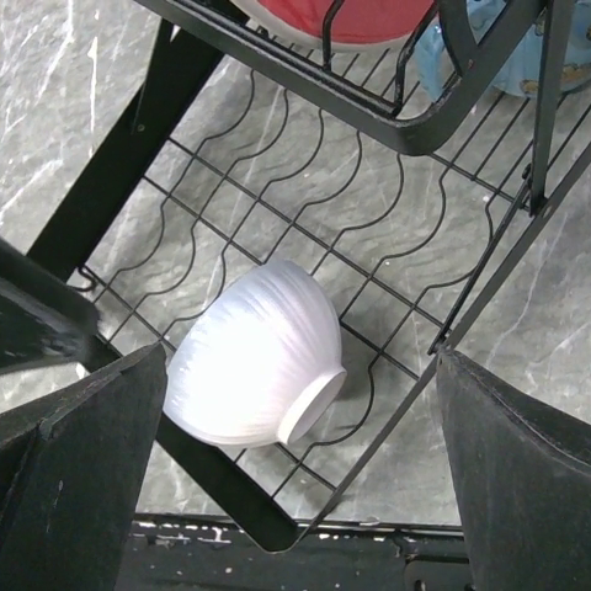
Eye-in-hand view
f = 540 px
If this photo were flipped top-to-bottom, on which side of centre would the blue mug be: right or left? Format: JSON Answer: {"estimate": "right"}
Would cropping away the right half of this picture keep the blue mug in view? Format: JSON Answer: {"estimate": "no"}
